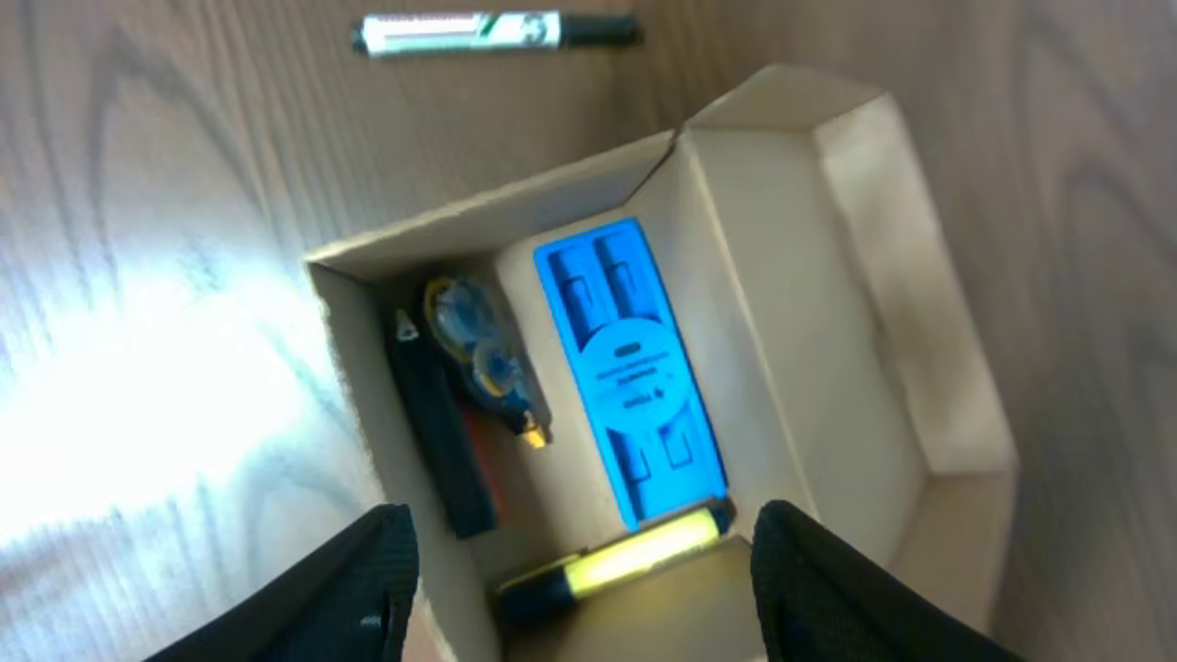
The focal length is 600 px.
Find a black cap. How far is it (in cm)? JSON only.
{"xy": [585, 30], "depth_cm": 29.4}
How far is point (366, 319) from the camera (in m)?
0.241
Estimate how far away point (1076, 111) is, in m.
0.344
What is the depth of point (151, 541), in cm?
27.7
